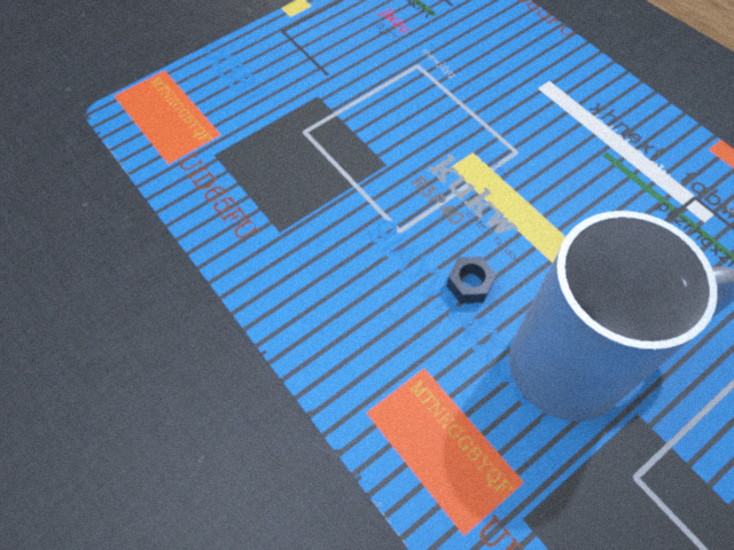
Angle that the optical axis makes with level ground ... 62 degrees
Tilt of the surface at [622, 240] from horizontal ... 90 degrees
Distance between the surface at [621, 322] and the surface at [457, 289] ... 3.7 in
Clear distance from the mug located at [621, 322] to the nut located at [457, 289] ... 1.1 in
